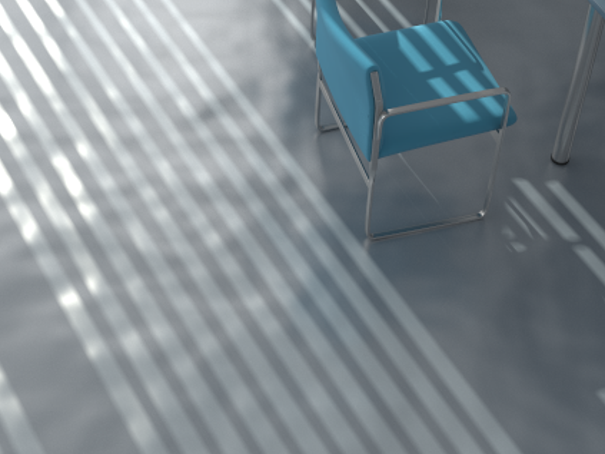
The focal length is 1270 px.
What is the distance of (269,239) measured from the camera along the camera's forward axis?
3.87 meters

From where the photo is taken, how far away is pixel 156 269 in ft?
12.4

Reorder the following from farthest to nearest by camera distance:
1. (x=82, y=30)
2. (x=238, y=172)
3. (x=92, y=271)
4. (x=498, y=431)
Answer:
1. (x=82, y=30)
2. (x=238, y=172)
3. (x=92, y=271)
4. (x=498, y=431)

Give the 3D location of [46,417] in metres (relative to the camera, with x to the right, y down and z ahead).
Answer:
(-0.65, 0.49, 3.45)

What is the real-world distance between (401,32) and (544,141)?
660mm

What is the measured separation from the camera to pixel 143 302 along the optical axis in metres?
3.70

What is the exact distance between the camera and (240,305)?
3.70 metres

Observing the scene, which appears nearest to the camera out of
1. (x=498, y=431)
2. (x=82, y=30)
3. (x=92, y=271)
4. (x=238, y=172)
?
(x=498, y=431)

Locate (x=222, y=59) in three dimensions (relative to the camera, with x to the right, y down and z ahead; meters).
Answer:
(-0.27, -0.58, 4.41)

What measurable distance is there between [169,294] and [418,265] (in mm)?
733

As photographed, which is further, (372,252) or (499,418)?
(372,252)

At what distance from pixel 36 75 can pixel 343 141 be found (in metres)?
1.04

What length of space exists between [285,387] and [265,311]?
0.87ft

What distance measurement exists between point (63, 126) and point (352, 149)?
97cm

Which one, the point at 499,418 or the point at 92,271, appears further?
the point at 92,271

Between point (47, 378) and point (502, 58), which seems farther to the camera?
point (502, 58)

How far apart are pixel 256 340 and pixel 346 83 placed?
0.76 meters

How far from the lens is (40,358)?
3568 mm

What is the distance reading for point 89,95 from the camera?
4262 mm

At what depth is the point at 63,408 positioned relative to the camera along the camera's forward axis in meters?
3.47

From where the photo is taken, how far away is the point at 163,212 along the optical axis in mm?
3931

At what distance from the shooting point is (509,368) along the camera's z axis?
11.7 feet

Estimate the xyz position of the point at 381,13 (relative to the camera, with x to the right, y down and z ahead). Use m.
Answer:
(0.29, -0.78, 4.62)
